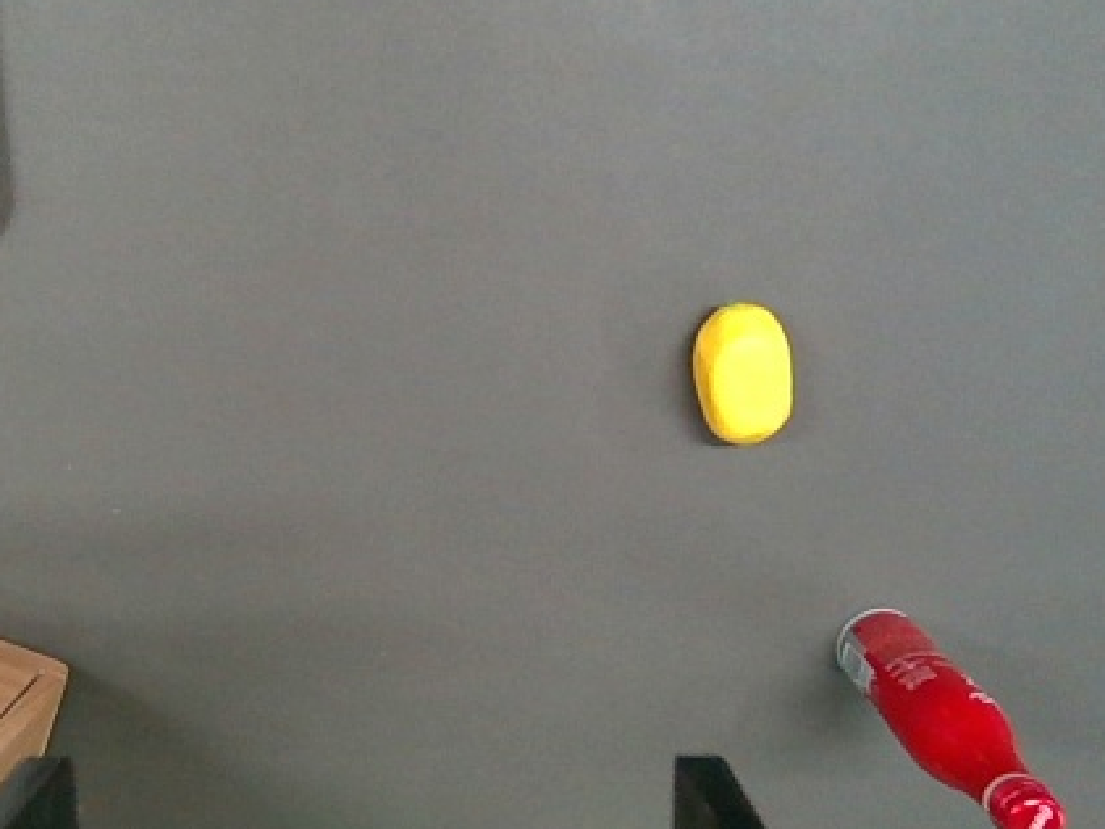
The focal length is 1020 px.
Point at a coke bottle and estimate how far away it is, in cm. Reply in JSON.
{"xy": [946, 727], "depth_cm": 50.6}
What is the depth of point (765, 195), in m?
0.575
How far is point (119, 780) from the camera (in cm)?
66.5
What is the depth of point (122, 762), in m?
0.662
